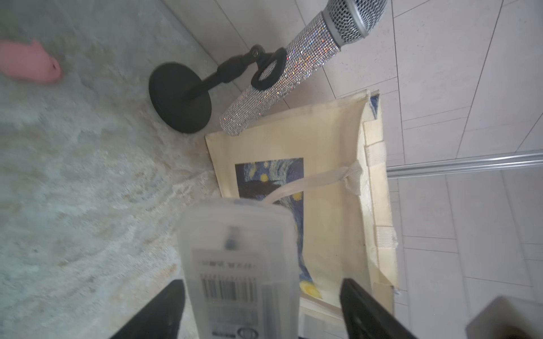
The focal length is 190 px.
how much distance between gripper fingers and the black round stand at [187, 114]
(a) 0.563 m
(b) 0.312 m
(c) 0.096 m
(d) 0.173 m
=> b
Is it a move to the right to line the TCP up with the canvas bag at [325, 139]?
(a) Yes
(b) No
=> a
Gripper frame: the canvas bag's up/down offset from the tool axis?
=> Up: 0.020 m
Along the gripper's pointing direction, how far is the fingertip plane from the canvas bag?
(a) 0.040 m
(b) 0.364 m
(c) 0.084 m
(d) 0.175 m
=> d
